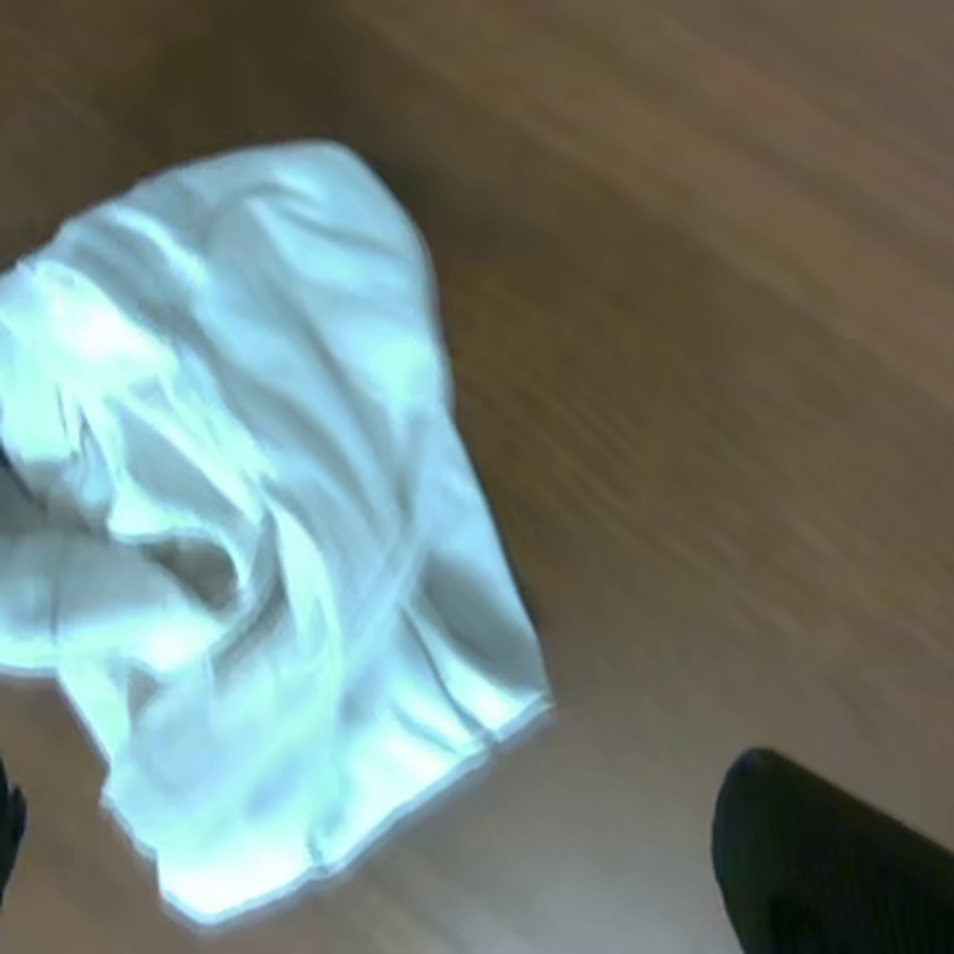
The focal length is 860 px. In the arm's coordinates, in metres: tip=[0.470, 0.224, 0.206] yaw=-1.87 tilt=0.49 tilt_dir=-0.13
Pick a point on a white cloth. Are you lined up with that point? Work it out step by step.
White cloth: at (226, 560)
Where the gripper would land: (413, 619)
Gap right in the picture: about -0.044 m
Gap up in the picture: about 0.019 m
Picture right, in the arm's axes = (cos(yaw), sin(yaw)) = (cos(-1.87), sin(-1.87)) = (-0.295, -0.956)
Picture up, in the arm's axes = (-sin(yaw), cos(yaw)) = (0.956, -0.295)
Move = gap right * picture right + gap up * picture up = -0.044 * (-0.295, -0.956) + 0.019 * (0.956, -0.295) = (0.031, 0.036) m
Goal = tip + move = (0.470, 0.224) + (0.031, 0.036) = (0.501, 0.260) m
Length of the move = sqrt(0.031^2 + 0.036^2) = 0.048 m
Lined up (within 0.02 m)? 0.048 >= 0.02, so no
